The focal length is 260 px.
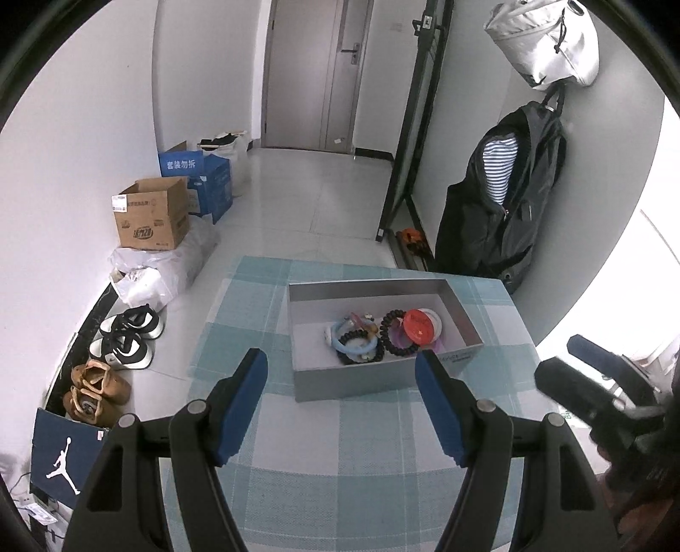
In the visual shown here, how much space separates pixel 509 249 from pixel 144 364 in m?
0.964

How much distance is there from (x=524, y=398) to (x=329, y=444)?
0.238 metres

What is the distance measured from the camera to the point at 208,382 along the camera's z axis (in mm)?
222

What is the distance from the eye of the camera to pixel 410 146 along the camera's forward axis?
941 mm

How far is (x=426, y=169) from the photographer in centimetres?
123.4

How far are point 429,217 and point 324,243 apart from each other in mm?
527

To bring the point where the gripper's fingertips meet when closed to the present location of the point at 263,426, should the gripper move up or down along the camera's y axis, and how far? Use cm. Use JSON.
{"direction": "down", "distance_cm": 8.7}

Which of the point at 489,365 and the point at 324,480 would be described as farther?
the point at 489,365

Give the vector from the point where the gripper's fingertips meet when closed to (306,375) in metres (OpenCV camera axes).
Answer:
(-0.025, 0.030, 0.060)

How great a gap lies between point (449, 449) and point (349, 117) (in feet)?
8.054

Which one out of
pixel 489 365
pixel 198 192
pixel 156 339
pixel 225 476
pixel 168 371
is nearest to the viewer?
pixel 225 476

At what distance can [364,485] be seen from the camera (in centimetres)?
17.5

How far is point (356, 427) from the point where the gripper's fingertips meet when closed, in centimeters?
12.6

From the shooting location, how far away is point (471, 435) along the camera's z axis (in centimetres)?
6.3

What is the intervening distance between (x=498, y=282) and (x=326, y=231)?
91.0cm

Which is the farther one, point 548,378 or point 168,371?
point 168,371

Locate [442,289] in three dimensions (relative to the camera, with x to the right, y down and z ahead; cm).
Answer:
(12.1, 0.0, 29.3)

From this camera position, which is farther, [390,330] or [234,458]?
[390,330]

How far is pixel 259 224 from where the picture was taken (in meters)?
1.180

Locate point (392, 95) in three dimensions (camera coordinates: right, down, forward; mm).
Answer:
(452, -1667, 1763)

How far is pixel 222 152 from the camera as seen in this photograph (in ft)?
3.615

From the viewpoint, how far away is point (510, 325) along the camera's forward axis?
1.070ft

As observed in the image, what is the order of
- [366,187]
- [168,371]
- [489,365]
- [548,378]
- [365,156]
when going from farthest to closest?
[365,156] > [366,187] > [168,371] > [489,365] > [548,378]

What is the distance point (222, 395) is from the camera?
0.077 metres

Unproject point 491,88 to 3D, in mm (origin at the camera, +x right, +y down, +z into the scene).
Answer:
(494, -655, 551)

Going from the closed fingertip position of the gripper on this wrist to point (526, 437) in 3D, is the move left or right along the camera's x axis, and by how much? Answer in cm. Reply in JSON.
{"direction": "right", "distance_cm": 5.9}

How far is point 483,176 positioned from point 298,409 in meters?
0.411
